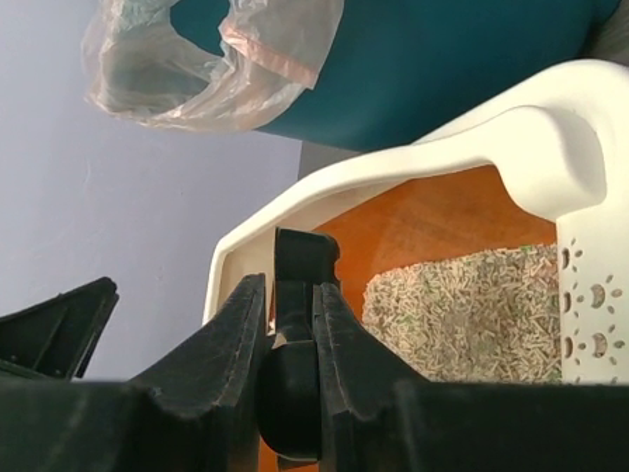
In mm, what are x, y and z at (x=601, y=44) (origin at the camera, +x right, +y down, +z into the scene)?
(176, -118, 338)

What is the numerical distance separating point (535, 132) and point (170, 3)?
15.7 centimetres

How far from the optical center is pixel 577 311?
0.189 metres

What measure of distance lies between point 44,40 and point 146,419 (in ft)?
2.900

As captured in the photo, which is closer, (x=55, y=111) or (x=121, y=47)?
(x=121, y=47)

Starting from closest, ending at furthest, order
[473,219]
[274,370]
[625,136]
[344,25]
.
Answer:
[274,370], [625,136], [344,25], [473,219]

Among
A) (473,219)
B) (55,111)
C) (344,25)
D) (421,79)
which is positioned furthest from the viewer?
(55,111)

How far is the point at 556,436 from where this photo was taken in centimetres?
3.2

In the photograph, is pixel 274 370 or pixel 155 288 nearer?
pixel 274 370

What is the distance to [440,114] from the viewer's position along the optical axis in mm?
330

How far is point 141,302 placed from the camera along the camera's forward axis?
782mm

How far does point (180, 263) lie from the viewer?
0.814 m

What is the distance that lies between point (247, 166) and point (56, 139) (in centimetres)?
28.5

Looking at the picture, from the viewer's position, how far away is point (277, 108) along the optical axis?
0.264 meters

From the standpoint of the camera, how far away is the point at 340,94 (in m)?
0.308

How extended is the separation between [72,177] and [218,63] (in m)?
0.590

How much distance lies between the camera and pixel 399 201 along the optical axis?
0.329 m

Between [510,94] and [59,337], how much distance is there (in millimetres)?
321

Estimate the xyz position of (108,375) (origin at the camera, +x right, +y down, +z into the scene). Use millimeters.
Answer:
(-284, 192, 750)

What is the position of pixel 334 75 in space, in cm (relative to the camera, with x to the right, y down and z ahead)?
(1.1, -8.6, 29.4)

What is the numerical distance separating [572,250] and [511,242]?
16.2cm

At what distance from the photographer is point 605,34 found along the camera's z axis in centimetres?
33.7
